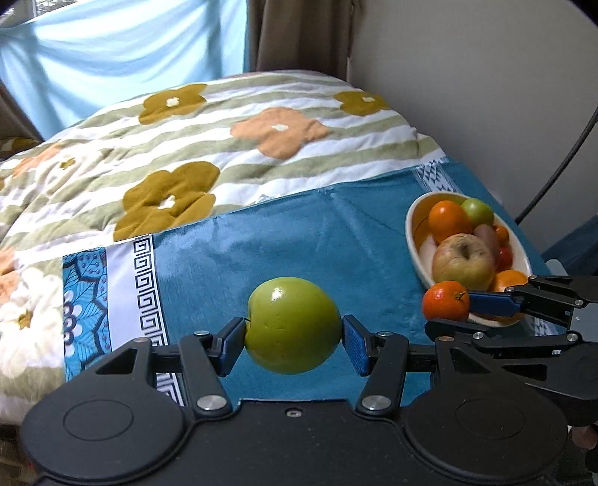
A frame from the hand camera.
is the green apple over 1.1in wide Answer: Yes.
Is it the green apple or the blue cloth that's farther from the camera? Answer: The blue cloth.
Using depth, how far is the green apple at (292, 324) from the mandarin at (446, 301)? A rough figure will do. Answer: 5in.
